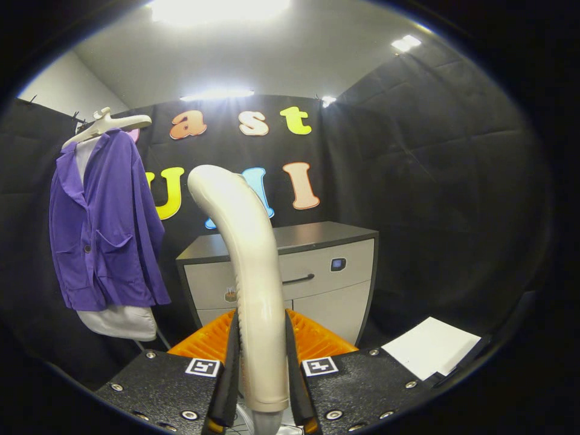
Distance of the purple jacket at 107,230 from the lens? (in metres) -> 0.333 metres.
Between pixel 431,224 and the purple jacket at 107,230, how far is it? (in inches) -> 41.5 inches.
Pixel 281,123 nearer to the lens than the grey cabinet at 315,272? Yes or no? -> No.
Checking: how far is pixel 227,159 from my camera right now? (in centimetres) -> 99.2 centimetres.
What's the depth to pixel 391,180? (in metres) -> 0.807 metres.
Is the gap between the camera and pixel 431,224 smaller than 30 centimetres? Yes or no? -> No.
